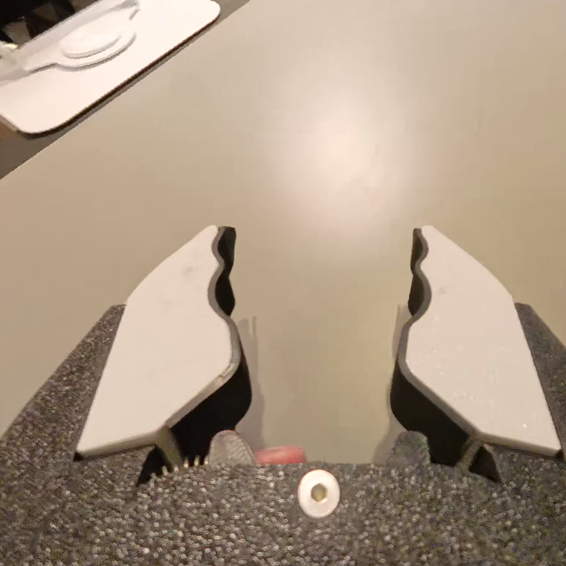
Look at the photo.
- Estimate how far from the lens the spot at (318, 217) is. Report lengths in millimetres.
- 211 millimetres
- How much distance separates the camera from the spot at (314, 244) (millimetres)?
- 203 millimetres
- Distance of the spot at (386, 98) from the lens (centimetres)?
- 24.3 centimetres
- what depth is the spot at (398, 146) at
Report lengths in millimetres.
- 221 millimetres
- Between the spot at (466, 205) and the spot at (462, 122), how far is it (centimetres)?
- 7.1 centimetres
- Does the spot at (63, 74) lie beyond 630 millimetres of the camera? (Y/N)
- N
